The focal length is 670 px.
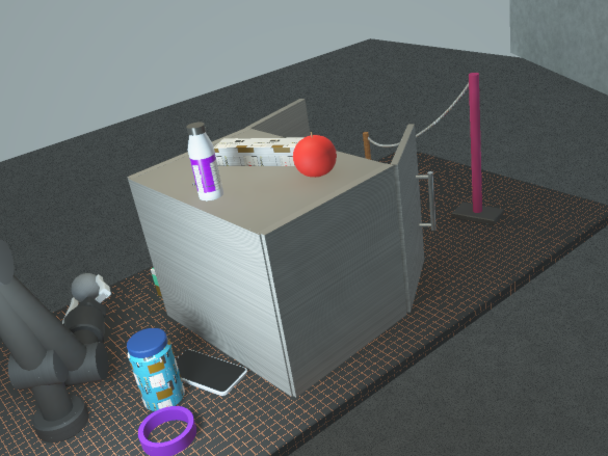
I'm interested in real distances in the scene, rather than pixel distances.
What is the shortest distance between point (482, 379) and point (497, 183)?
2.997 feet

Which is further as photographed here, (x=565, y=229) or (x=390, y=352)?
(x=565, y=229)

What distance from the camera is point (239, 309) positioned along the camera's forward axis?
1.195 m

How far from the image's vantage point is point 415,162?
1379 mm

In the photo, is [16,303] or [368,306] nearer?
[16,303]

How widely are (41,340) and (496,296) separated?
2.820 ft

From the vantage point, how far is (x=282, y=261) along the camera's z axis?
107.1cm

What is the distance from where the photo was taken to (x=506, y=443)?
214.4cm

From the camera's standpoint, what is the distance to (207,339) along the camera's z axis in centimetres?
136.4

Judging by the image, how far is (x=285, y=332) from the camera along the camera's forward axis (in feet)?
3.675

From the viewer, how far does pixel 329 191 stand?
44.76 inches

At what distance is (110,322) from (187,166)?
0.407 metres

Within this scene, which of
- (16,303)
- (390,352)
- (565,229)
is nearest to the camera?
(16,303)

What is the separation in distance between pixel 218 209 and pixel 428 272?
0.549 m

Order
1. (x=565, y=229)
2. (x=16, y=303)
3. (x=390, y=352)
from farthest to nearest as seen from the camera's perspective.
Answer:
(x=565, y=229), (x=390, y=352), (x=16, y=303)

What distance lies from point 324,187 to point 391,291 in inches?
10.61

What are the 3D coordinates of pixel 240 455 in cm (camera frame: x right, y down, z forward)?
(-10.1, 36.5, 108.4)

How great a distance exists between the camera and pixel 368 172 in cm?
118.3

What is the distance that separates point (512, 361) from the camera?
247.2 cm

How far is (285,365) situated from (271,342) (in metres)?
0.045

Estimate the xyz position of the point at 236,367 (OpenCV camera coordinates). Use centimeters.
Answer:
(-12.6, 26.1, 126.9)

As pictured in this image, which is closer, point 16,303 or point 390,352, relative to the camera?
point 16,303

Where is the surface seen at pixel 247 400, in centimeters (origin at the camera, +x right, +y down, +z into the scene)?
(-9.9, 30.5, 119.6)
